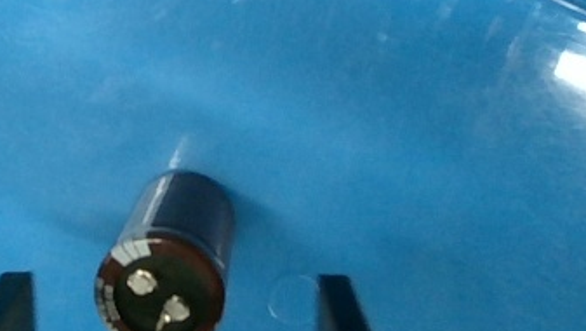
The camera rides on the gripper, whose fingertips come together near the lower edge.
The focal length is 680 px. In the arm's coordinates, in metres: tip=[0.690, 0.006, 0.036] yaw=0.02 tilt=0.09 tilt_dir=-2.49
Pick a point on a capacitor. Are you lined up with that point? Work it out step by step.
Capacitor: pixel (164, 260)
Spot straight below the gripper: (173, 327)
Offset right in the image ≈ -0.001 m
Offset up in the image ≈ 0.022 m
Image right, in the arm's axes = (cos(yaw), sin(yaw)) = (cos(0.02), sin(0.02)) = (1.000, 0.020)
Image up, in the arm's axes = (-sin(yaw), cos(yaw)) = (-0.020, 1.000)
Move = offset right * image right + offset up * image up = -0.001 * (1.000, 0.020) + 0.022 * (-0.020, 1.000) = (-0.001, 0.022) m
New position = tip + move = (0.690, 0.006) + (-0.001, 0.022) = (0.689, 0.028) m
Length of the move = sqrt((-0.001)^2 + 0.022^2) = 0.022 m
Lined up (within 0.02 m)? 0.022 >= 0.02, so no
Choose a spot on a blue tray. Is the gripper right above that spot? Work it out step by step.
Blue tray: pixel (437, 46)
Spot straight below the gripper: (173, 327)
Offset right in the image ≈ 0.069 m
Offset up in the image ≈ 0.065 m
Image right, in the arm's axes = (cos(yaw), sin(yaw)) = (cos(0.02), sin(0.02)) = (1.000, 0.020)
Image up, in the arm's axes = (-sin(yaw), cos(yaw)) = (-0.020, 1.000)
Move = offset right * image right + offset up * image up = 0.069 * (1.000, 0.020) + 0.065 * (-0.020, 1.000) = (0.068, 0.066) m
New position = tip + move = (0.690, 0.006) + (0.068, 0.066) = (0.758, 0.072) m
Length of the move = sqrt(0.068^2 + 0.066^2) = 0.095 m
Lined up (within 0.02 m)? 0.095 >= 0.02, so no
